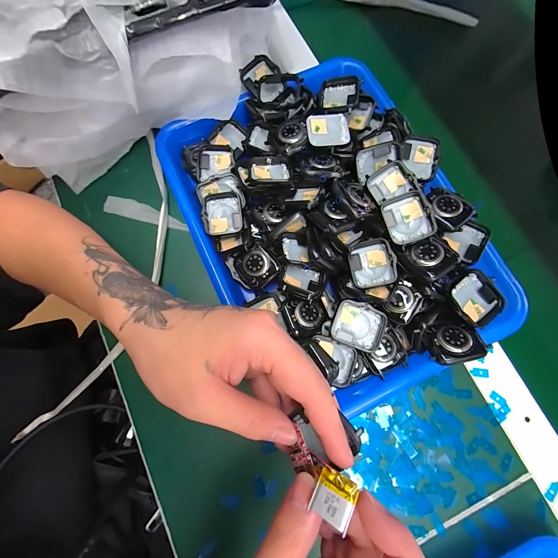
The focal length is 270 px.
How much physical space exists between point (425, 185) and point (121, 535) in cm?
46.9

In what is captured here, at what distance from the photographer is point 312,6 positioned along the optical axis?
1.171 ft

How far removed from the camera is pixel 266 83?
0.28 m

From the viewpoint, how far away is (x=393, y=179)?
0.25m

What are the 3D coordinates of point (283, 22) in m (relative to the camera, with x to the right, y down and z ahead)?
(0.005, -0.344, 0.364)

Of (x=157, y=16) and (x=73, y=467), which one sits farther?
(x=73, y=467)

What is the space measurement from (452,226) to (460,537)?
0.26 meters

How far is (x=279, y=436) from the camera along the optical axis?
153mm

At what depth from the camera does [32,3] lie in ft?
0.57

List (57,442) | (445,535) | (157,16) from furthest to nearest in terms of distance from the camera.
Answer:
(57,442)
(445,535)
(157,16)

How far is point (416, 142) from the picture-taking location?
0.27 metres

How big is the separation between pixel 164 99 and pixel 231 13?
3.90 inches

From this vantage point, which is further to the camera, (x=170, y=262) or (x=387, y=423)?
(x=170, y=262)

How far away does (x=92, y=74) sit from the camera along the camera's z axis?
8.45 inches

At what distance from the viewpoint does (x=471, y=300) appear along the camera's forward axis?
23.9cm

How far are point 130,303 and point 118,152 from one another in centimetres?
21.3

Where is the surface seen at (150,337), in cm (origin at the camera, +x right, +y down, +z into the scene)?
(-7.2, 3.3, 15.1)

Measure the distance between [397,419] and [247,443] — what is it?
5.47 inches

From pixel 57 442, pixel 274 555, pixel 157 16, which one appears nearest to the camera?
pixel 274 555

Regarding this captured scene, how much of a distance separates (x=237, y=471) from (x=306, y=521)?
0.438 feet

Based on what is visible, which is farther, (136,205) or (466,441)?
(136,205)

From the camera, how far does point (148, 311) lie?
16.2 cm

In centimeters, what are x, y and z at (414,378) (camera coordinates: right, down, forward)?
(11.5, 8.5, 23.0)
